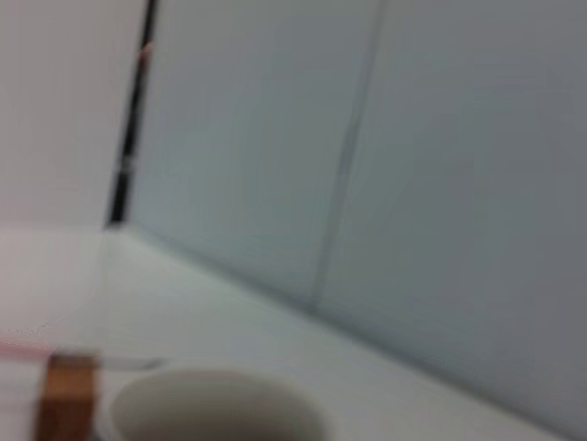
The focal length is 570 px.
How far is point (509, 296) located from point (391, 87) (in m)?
0.224

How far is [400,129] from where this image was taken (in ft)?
1.811

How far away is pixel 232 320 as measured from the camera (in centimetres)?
59.0

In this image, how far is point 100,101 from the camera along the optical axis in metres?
0.841

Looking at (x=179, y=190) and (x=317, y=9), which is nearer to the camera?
(x=317, y=9)

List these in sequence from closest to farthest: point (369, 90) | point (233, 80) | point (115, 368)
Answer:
point (115, 368), point (369, 90), point (233, 80)

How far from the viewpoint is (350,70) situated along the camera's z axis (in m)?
0.597

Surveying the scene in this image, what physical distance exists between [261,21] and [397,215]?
31.0cm

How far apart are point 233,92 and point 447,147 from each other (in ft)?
1.057

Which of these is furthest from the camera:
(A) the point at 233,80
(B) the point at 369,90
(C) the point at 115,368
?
(A) the point at 233,80

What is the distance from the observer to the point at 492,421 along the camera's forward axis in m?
0.468

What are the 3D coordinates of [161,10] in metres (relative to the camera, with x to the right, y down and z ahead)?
(-0.196, -0.312, 0.863)

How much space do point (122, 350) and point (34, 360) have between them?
67 millimetres

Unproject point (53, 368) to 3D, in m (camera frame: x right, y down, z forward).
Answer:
(-0.144, 0.089, 0.350)

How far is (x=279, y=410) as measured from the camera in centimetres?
22.0

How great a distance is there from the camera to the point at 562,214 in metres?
0.458

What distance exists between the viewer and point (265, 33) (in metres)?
0.693

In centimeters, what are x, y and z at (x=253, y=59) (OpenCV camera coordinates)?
(-4.9, -19.7, 70.8)

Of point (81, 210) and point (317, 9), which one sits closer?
point (317, 9)

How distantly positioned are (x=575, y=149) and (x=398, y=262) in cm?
18.3

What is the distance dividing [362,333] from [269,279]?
148 millimetres

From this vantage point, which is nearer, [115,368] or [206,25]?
[115,368]

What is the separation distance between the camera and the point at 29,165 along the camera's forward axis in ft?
2.617
